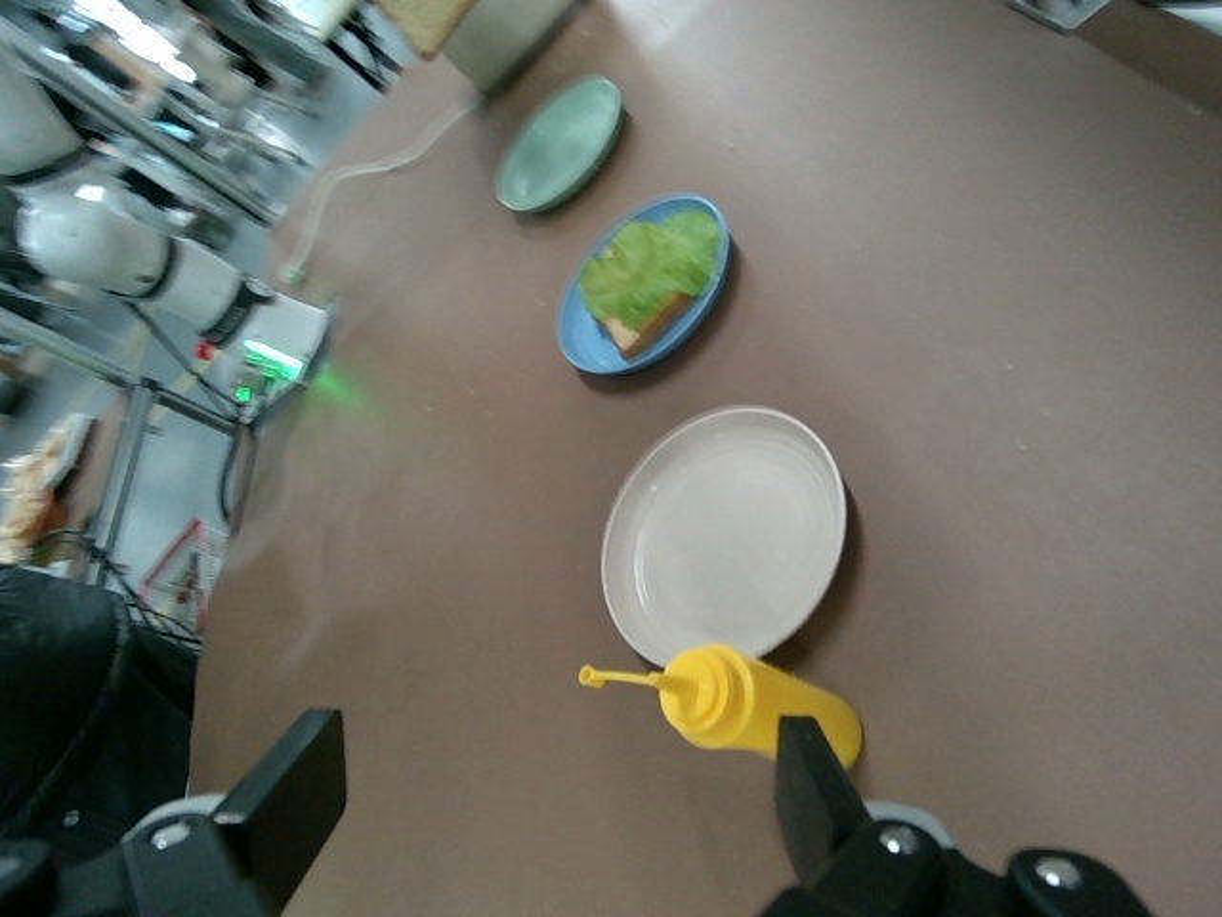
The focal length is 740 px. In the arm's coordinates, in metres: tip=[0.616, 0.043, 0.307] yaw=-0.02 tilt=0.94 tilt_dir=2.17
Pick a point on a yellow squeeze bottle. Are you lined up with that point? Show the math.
Yellow squeeze bottle: at (722, 698)
Spot straight below the gripper: (976, 851)
Error right in the image ≈ -0.050 m
Error up in the image ≈ 0.053 m
Image right, in the arm's axes = (cos(yaw), sin(yaw)) = (cos(-0.02), sin(-0.02)) = (1.000, -0.020)
Image up, in the arm's axes = (-sin(yaw), cos(yaw)) = (0.020, 1.000)
Move = error right × image right + error up × image up = -0.050 × (1.000, -0.020) + 0.053 × (0.020, 1.000) = (-0.049, 0.054) m
New position = tip + move = (0.616, 0.043) + (-0.049, 0.054) = (0.567, 0.097) m
Length of the move = √((-0.049)² + 0.054²) = 0.073 m
Lined up (within 0.02 m)? 0.073 ≥ 0.02, so no
